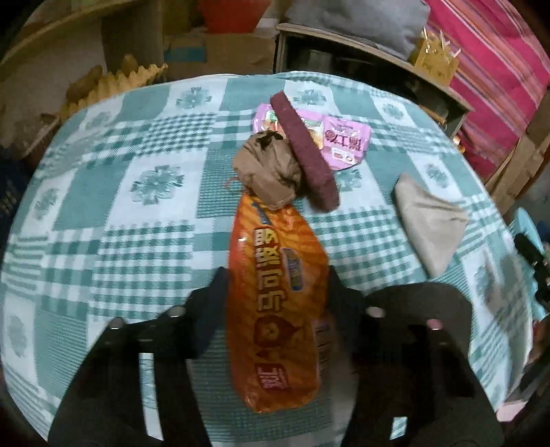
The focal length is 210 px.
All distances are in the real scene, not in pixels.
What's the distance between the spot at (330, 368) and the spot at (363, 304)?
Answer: Looks like 1.9 in.
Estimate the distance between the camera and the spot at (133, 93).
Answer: The depth is 8.8 in.
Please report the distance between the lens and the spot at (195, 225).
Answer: Estimated at 5.5 in.
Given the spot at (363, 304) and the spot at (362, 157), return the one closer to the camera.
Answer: The spot at (363, 304).
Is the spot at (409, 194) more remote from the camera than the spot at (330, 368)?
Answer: Yep
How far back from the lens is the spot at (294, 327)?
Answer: I'd say 3.8 in.
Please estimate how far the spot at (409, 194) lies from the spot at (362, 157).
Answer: Approximately 2.7 in.
